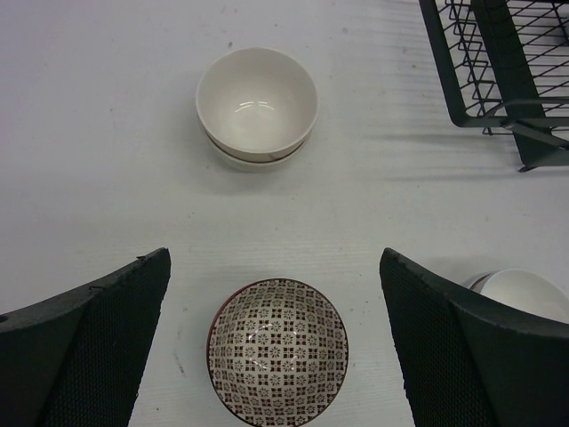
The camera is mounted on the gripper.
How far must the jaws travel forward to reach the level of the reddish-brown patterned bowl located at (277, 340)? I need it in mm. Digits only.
52
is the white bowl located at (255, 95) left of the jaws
Yes
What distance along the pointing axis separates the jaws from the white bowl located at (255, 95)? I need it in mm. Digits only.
276
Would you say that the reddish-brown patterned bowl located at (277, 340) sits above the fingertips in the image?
No
